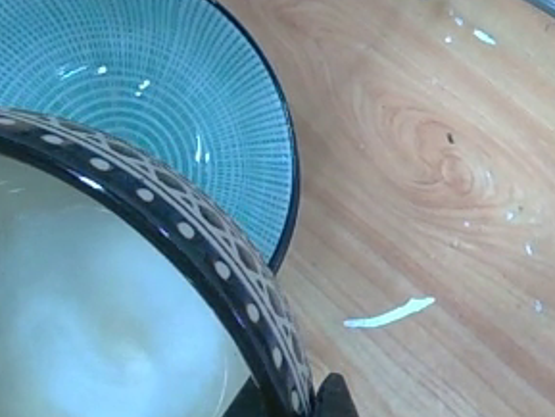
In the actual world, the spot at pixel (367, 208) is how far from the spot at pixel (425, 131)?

1.4 inches

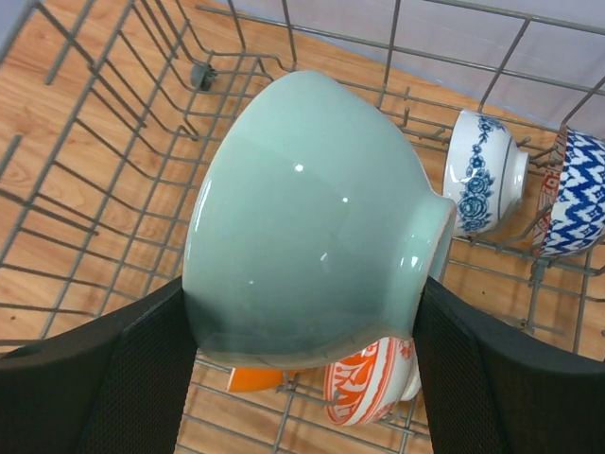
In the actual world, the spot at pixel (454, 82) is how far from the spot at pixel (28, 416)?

20.5 inches

